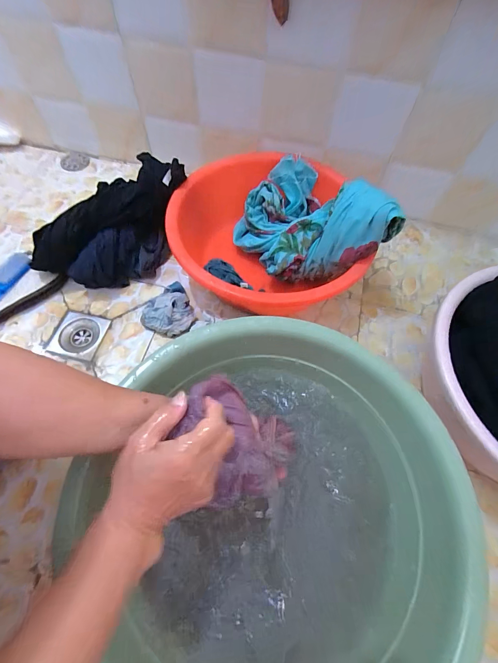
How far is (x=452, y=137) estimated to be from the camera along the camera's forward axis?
0.634 metres

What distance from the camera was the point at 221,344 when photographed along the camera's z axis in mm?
449

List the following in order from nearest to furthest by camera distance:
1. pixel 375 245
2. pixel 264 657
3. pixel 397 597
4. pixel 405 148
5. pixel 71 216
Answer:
1. pixel 264 657
2. pixel 397 597
3. pixel 375 245
4. pixel 71 216
5. pixel 405 148

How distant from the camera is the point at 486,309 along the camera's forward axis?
47.3 cm

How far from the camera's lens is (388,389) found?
420mm

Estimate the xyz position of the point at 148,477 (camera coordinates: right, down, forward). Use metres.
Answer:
(-0.086, 0.125, 0.264)

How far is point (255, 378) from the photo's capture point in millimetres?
505

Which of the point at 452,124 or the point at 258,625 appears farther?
the point at 452,124

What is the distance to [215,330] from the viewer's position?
441 millimetres

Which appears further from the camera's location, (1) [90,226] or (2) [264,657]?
(1) [90,226]

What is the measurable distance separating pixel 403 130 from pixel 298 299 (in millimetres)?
455

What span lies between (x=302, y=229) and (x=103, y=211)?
38.6 centimetres

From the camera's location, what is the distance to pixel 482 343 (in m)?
0.459

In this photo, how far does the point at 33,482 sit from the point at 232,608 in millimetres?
348

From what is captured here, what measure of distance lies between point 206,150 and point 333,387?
65.0 centimetres

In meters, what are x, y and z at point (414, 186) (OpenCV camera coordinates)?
(0.390, -0.342, 0.724)

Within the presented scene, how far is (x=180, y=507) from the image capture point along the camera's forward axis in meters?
0.280

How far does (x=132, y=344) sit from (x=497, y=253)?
2.773ft

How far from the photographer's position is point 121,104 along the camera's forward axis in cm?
67.0

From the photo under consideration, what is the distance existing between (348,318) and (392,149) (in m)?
0.386

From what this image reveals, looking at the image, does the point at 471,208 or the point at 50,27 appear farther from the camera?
the point at 471,208

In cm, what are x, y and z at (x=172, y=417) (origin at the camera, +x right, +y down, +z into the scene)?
(-7.3, 8.2, 29.3)

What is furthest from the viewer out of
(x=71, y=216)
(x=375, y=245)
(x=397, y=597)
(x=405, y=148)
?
(x=405, y=148)
